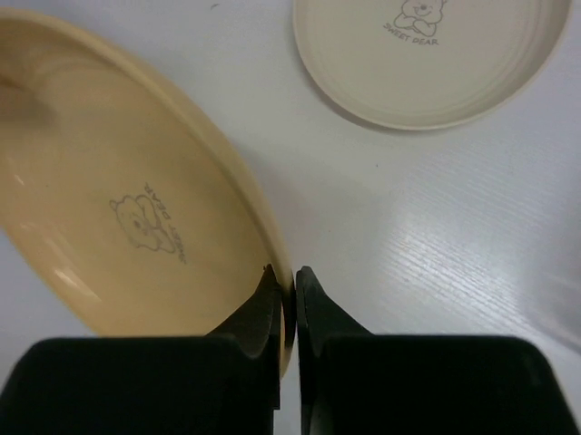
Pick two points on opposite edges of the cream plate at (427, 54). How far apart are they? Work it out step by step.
Physical size ≈ 17.9 cm
Edges: (304, 65), (541, 65)
Size in pixels = 541 − 304 = 237 px
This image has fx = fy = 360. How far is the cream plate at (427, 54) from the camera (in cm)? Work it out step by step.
Depth = focal length × physical size / size in pixels = 360 × 17.9 / 237 = 27.2 cm
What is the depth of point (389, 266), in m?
0.281
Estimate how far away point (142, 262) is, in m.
0.187
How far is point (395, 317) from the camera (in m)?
0.279
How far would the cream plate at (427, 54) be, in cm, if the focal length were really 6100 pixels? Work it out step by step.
Depth = focal length × physical size / size in pixels = 6100 × 17.9 / 237 = 460.7 cm
